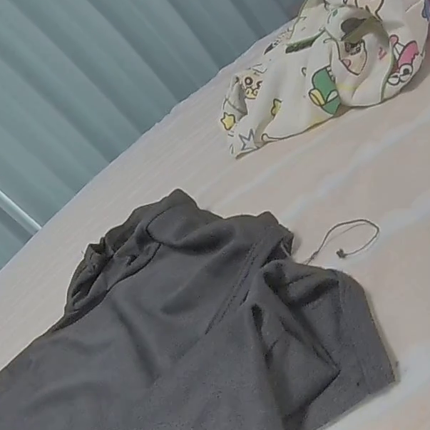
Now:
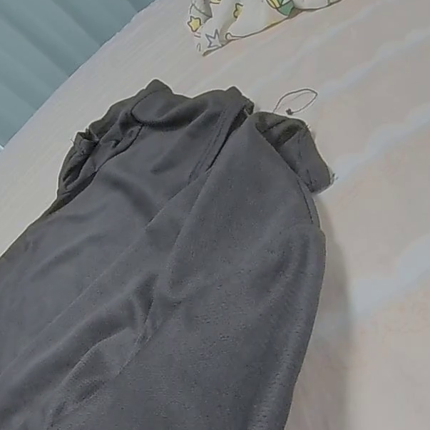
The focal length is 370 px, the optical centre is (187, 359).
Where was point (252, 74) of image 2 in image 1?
[291, 190]
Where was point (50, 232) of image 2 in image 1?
[53, 354]
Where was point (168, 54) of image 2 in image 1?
[199, 154]
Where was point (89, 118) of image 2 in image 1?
[109, 223]
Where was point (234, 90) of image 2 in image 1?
[267, 216]
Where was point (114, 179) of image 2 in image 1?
[120, 311]
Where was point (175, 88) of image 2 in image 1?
[201, 200]
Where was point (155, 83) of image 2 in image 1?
[177, 193]
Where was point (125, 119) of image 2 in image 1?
[142, 233]
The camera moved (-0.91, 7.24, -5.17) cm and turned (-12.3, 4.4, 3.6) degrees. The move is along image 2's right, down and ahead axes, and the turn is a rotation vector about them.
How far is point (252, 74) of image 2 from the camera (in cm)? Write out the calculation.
Same point in image 1: (291, 190)
Lens distortion: too large to triangulate
Depth ≈ 27.3 cm
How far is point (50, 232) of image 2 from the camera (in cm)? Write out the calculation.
Same point in image 1: (53, 354)
Lens distortion: too large to triangulate
Depth ≈ 38.1 cm
